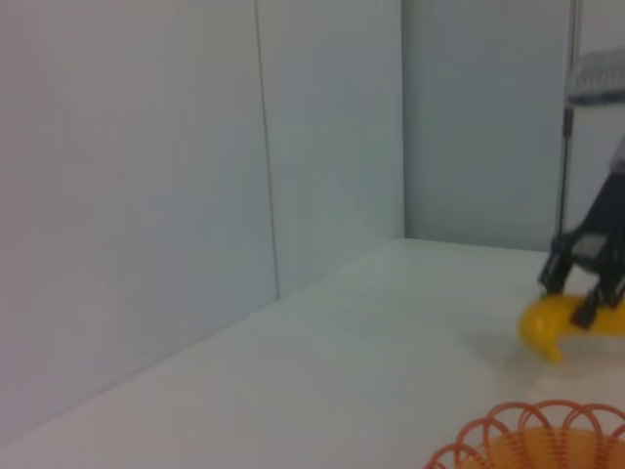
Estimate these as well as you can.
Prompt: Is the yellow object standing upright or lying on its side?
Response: It is lying on its side.

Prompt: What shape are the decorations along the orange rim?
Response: They are rounded, overlapping loops.

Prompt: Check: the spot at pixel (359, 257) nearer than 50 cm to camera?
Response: No

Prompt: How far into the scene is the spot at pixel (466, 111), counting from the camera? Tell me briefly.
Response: Roughly 99.3 cm from the viewpoint.

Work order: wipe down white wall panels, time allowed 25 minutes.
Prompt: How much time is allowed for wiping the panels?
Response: 25 minutes

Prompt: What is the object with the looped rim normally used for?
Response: It is normally used for holding or carrying things such as fruit or bread.

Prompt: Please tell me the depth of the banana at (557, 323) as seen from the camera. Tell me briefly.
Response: Somewhere near 52.5 cm.

